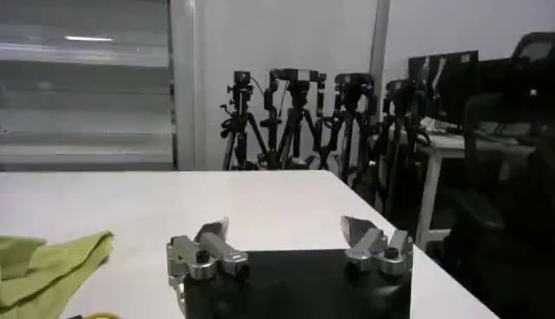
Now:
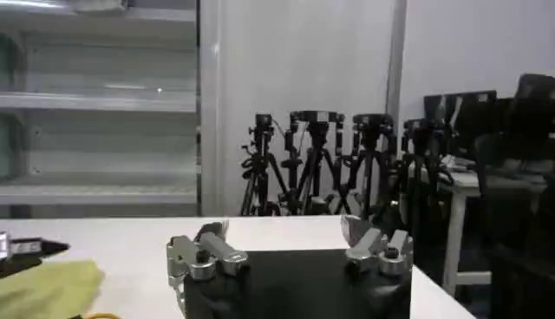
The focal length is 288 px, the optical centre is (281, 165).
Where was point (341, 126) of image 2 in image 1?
[322, 86]
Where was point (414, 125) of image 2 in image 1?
[396, 86]
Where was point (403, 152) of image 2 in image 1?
[385, 114]
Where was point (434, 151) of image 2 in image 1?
[415, 113]
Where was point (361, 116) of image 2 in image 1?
[343, 76]
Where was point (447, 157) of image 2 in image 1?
[427, 119]
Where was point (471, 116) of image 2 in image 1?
[453, 77]
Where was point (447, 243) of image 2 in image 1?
[421, 202]
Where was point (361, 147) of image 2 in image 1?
[342, 108]
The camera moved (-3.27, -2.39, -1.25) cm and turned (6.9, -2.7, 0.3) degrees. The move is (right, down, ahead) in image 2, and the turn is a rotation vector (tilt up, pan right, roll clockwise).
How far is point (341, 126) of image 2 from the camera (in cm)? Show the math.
Match in image 1: (322, 86)
Lens distortion: small
Corrected for the turn = (322, 86) rotated by (-6.9, 2.7, -0.3) degrees = (334, 122)
Parallax in x = 334 − 341 = -7 px, too small to triangulate
Depth ≈ 147.0 cm
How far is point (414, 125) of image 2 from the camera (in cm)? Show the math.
Match in image 1: (396, 86)
Lens distortion: small
Corrected for the turn = (396, 86) rotated by (-6.9, 2.7, -0.3) degrees = (409, 120)
Parallax in x = 409 − 414 = -5 px, too small to triangulate
Depth ≈ 144.5 cm
